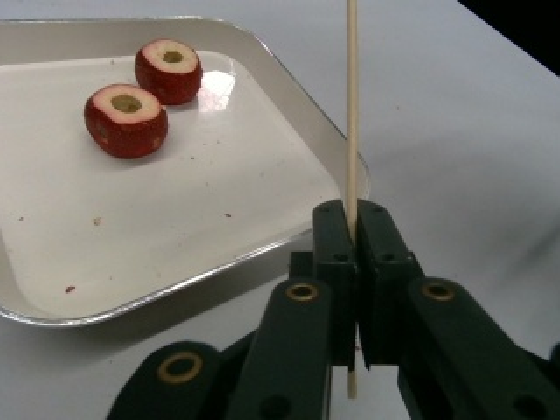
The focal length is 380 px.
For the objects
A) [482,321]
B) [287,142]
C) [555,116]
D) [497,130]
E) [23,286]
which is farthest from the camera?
[555,116]

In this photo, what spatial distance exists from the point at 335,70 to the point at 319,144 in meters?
0.092

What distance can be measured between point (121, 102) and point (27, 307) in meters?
0.086

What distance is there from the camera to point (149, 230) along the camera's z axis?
15.0 centimetres

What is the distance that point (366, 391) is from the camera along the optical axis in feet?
0.434

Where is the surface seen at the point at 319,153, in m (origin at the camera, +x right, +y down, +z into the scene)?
(0.021, -0.029, 0.196)

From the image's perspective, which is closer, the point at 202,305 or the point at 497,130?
the point at 202,305

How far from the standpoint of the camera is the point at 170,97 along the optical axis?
18.6 cm

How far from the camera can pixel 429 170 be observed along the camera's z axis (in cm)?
22.0

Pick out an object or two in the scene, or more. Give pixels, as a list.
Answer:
- thin wooden stick (352, 105)

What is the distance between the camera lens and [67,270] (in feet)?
0.438

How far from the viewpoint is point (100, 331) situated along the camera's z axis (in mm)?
126

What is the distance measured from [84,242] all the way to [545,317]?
205mm

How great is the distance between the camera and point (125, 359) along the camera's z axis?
0.405 ft

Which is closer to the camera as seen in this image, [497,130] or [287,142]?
[287,142]

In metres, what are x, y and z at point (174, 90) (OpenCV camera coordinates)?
(-0.050, -0.057, 0.184)

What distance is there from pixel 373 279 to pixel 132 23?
0.194 meters

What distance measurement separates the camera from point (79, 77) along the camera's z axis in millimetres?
190
